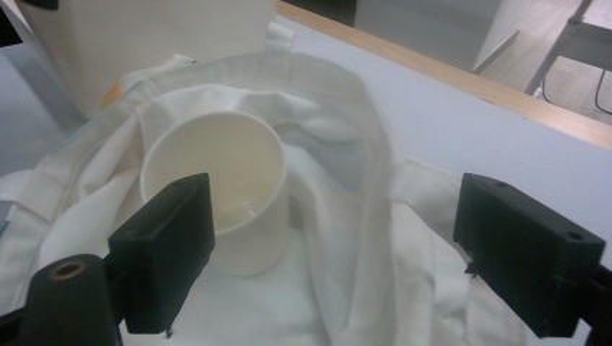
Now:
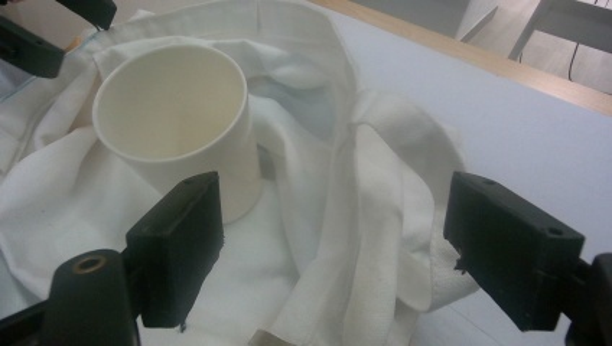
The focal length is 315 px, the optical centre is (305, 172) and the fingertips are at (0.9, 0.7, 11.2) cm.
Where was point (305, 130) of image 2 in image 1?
[334, 181]
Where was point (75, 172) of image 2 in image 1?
[112, 221]
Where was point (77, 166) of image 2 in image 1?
[113, 215]
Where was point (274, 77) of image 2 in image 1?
[305, 127]
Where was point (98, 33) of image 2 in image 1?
[140, 83]
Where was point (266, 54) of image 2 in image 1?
[297, 105]
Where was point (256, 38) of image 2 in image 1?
[287, 88]
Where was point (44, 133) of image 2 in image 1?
[86, 182]
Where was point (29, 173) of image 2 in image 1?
[73, 224]
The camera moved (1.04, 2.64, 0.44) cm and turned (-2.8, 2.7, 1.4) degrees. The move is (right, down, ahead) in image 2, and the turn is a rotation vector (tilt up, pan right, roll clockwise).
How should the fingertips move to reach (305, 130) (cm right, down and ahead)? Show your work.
Match in image 1: (334, 181)
Lens distortion: small
Corrected for the turn = (334, 181) rotated by (2.8, -2.7, -1.4) degrees = (319, 165)
Shift in y = 165 - 130 = 35 px
Pixels from centre = 165 - 172 = -7 px
Depth = (focal length * move down - pixels from centre * move ahead) / shift = (315 * 2.64 - (-7) * 0.44) / 35 = (831.6 - (-3.08)) / 35 = 834.68 / 35 = 23.8 cm
Right of the camera = (x - centre x) * depth / focal length = (305 - 305) * 23.8 / 315 = 0.0 cm
Down from the camera = (y - centre y) * depth / focal length = (130 - 172) * 23.8 / 315 = -3.2 cm
Offset = (right, down, depth) - fingertips = (0.0, -3.2, 23.8) - (0.9, 0.7, 11.2) = (-0.9, -3.9, 12.6) cm
Is that point where the fingertips would close? no
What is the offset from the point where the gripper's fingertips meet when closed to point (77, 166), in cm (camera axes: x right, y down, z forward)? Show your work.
Match in image 1: (113, 215)
Lens distortion: small
Corrected for the turn = (113, 215) rotated by (2.8, -2.7, -1.4) degrees = (94, 205)
Shift in y = 205 - 166 = 39 px
Pixels from centre = 205 - 172 = 33 px
Depth = (focal length * move down - pixels from centre * move ahead) / shift = (315 * 2.64 - 33 * 0.44) / 39 = (831.6 - 14.52) / 39 = 817.08 / 39 = 21.0 cm
Right of the camera ~ -15.4 cm
Down from the camera ~ -0.4 cm
Offset = (right, down, depth) - fingertips = (-15.4, -0.4, 21.0) - (0.9, 0.7, 11.2) = (-16.3, -1.1, 9.8) cm
Is that point where the fingertips would close? no
